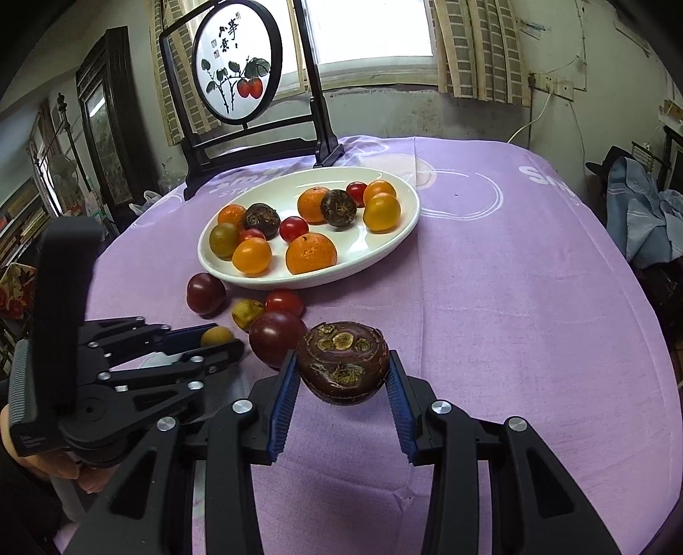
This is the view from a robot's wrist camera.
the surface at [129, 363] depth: 19.9 cm
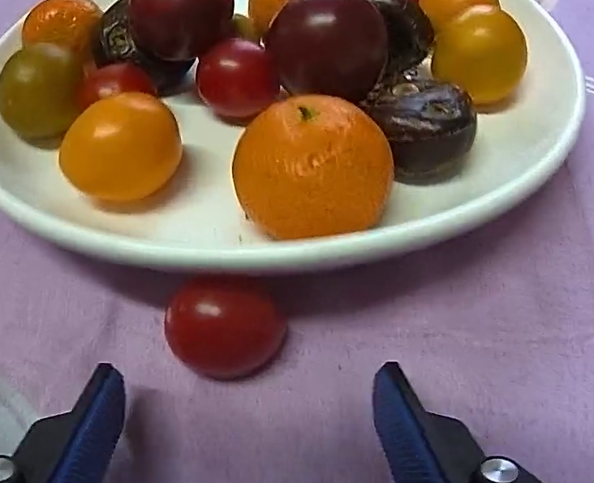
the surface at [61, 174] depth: 16.9 cm
